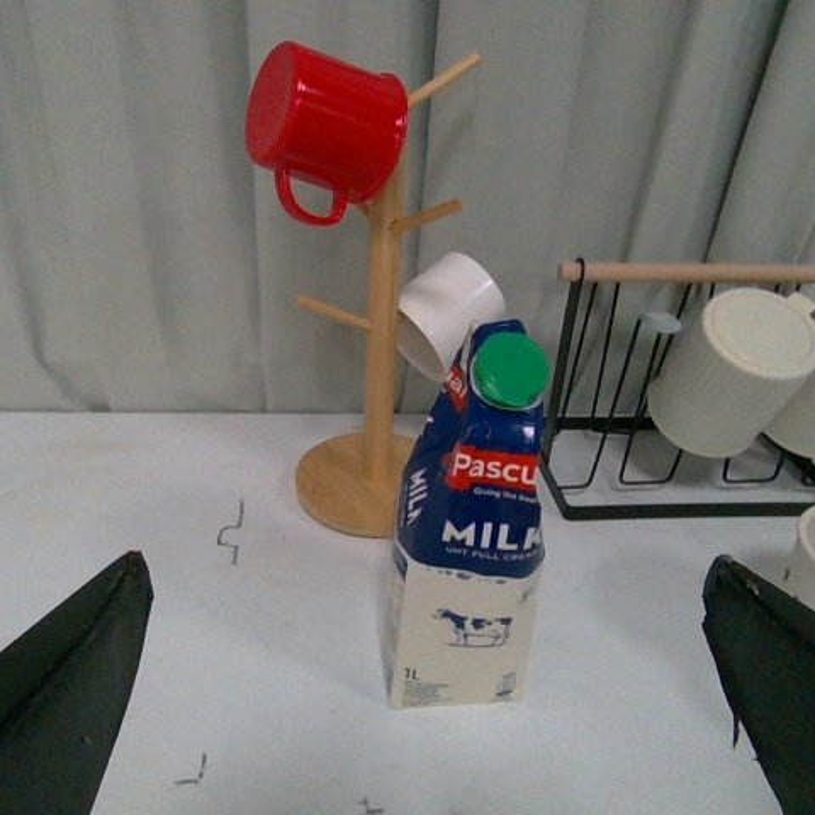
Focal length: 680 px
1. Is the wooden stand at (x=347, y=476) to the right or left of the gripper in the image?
left
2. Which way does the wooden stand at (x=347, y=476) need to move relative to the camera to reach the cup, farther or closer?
closer
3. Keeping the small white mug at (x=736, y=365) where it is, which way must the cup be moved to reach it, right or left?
right
